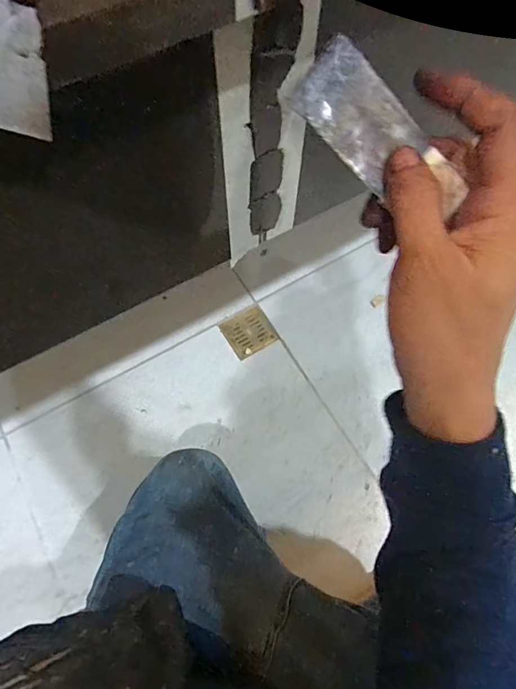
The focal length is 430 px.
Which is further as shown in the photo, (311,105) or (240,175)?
(240,175)

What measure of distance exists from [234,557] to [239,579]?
0.084 feet

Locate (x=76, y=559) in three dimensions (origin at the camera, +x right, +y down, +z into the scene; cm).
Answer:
(-34.1, 40.3, 81.0)

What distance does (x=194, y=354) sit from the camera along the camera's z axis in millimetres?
964

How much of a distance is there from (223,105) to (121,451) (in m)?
0.781

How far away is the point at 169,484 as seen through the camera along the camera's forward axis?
615mm

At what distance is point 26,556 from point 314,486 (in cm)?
55.5

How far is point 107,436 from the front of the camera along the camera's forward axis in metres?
0.885

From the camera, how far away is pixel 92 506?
83.8cm

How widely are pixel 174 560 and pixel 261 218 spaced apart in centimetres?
42.2

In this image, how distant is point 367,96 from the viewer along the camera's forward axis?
210mm

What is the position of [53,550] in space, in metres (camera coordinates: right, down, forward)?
(-0.383, 0.386, 0.810)

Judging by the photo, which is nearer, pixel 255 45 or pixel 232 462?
pixel 255 45

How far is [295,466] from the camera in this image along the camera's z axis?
86.7 centimetres

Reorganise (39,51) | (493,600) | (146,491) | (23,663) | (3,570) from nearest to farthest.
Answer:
(39,51) < (493,600) < (23,663) < (146,491) < (3,570)

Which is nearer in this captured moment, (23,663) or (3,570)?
(23,663)

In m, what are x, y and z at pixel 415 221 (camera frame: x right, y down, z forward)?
(0.070, -0.054, 0.191)

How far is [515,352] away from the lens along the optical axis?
0.992 metres

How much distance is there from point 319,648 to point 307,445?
480 mm

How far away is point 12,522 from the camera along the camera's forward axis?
32.29 inches

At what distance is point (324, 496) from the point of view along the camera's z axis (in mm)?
845

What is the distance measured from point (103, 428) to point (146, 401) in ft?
0.332

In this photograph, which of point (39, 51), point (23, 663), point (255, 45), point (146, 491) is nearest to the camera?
point (39, 51)
